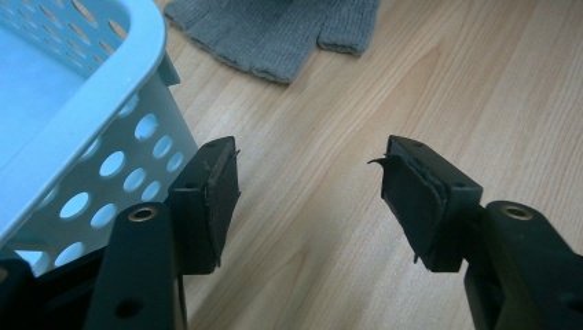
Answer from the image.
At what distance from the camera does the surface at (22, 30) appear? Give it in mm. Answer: 156 mm
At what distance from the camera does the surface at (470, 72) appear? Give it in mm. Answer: 172 mm
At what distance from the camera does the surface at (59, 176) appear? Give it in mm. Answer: 60 mm
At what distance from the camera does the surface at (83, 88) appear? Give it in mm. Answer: 66 mm
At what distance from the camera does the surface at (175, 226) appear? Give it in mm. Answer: 76 mm
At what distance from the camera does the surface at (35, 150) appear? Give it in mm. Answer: 61 mm
